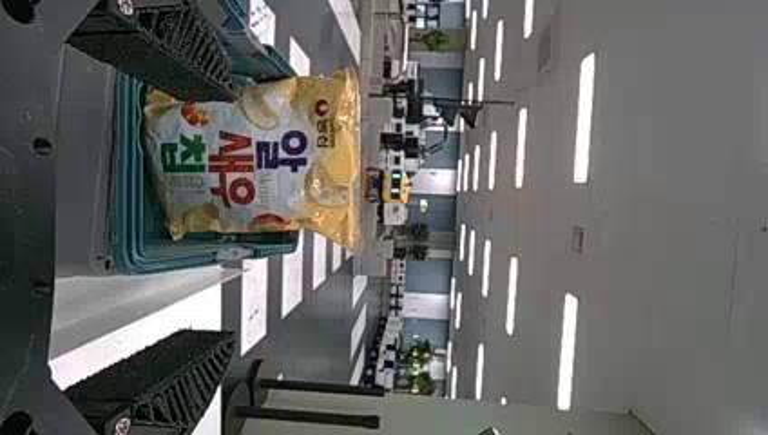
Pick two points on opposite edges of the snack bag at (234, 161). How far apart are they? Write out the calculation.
Actual size ~ 21.4 cm
Edges: (153, 163), (358, 158)
Apparent size = sqrt((358 - 153)**2 + (163 - 158)**2) = 205 px
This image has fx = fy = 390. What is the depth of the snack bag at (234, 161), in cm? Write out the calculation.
Depth = focal length * actual size / apparent size = 390 * 21.4 / 205 = 40.7 cm
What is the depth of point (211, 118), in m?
0.400
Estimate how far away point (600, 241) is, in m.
3.498
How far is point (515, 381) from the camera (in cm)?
587.4
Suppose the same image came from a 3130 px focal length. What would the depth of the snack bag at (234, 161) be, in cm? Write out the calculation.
Depth = focal length * actual size / apparent size = 3130 * 21.4 / 205 = 326.7 cm
